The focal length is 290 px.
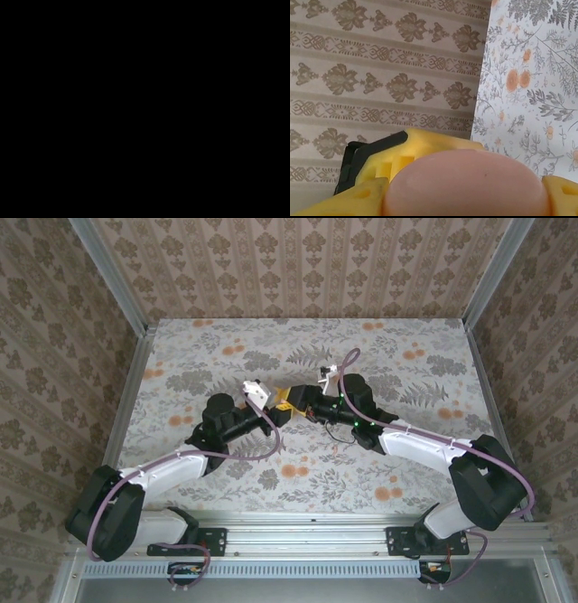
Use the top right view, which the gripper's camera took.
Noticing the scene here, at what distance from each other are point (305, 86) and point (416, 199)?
615mm

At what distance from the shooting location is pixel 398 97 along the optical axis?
670mm

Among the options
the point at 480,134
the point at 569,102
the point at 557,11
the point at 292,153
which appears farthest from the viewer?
the point at 292,153

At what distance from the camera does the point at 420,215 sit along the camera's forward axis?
0.072 meters

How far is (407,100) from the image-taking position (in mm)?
676

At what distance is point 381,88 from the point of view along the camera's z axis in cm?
65.9

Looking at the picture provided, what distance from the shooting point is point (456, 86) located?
0.698 meters

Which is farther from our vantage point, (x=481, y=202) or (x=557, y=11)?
(x=557, y=11)

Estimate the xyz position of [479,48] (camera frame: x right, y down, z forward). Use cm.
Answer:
(11.4, -15.0, 69.8)

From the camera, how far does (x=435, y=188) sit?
72 mm

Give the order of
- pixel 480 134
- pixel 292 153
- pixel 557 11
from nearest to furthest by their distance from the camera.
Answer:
pixel 557 11, pixel 480 134, pixel 292 153

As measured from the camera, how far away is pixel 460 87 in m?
0.701

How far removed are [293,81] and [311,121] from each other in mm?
93

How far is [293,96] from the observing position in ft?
2.034

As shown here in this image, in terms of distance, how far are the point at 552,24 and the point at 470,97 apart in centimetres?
34.7

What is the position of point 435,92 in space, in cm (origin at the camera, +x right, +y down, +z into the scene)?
(0.5, -3.7, 68.9)

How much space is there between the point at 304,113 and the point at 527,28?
485 millimetres

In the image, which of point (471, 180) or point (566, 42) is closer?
point (471, 180)

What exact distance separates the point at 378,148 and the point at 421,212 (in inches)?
2.36

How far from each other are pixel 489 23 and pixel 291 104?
453 millimetres

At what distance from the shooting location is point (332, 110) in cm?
64.2

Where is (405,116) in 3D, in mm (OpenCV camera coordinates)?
(-66, 19, 680)

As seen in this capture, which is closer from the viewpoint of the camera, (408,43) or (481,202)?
(481,202)
